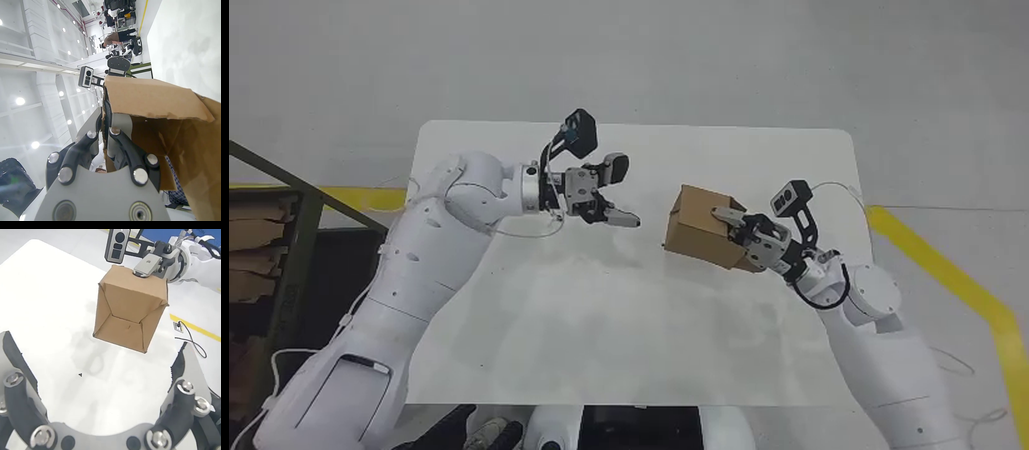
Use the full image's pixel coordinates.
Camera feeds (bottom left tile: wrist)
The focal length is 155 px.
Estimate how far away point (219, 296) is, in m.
2.829
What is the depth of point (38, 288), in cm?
41.6
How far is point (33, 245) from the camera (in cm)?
51.6
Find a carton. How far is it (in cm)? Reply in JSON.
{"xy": [130, 308], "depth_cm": 17.8}
